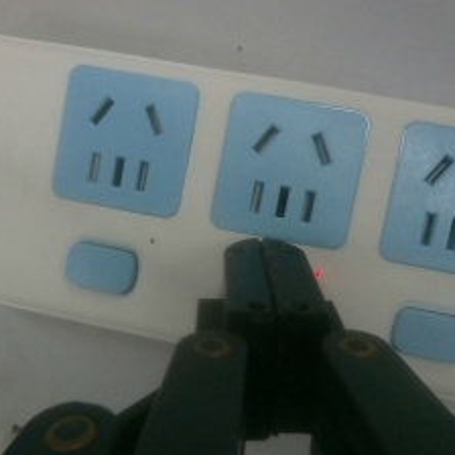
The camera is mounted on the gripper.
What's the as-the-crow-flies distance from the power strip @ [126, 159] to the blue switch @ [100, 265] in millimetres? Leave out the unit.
27
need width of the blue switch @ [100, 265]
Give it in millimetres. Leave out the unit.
11
